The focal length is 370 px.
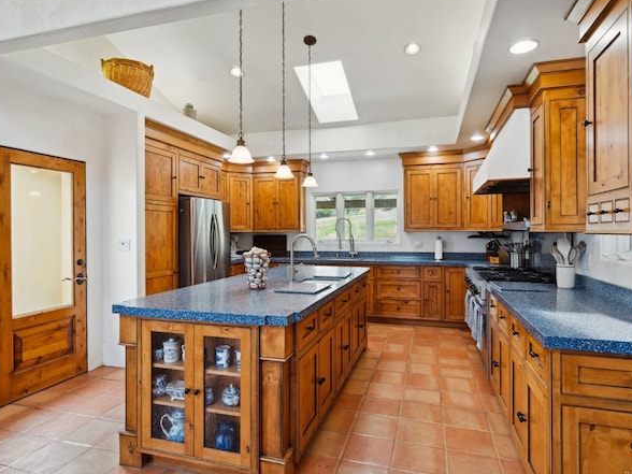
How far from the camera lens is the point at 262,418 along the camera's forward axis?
6.09ft

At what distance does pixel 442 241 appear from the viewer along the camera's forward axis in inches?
219

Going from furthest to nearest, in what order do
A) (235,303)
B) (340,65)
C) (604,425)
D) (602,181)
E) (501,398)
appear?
(340,65), (501,398), (235,303), (602,181), (604,425)

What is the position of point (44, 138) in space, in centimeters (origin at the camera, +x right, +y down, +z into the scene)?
(-229, -83, 311)

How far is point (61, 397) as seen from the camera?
2992 mm

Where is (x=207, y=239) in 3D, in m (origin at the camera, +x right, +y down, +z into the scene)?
(-1.28, 0.02, 4.38)

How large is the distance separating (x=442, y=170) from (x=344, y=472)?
4.25 meters

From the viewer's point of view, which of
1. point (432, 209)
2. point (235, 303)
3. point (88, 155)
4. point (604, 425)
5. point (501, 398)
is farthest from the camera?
point (432, 209)

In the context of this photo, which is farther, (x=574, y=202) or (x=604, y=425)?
(x=574, y=202)

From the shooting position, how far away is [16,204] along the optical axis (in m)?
2.93

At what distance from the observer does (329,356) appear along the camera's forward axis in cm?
257

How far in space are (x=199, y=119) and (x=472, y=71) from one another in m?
3.78

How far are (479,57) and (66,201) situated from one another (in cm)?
360

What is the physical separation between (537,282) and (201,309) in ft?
8.65

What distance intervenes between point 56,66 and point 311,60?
2.36 m

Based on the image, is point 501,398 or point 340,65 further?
point 340,65

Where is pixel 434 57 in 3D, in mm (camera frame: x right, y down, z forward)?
(1236, -1870, 3810)

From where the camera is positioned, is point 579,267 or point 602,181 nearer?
point 602,181

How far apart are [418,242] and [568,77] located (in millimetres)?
3492

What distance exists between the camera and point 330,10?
3.34 metres

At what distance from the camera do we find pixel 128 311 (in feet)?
6.54

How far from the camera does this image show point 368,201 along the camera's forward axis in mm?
5947

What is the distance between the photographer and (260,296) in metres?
2.38
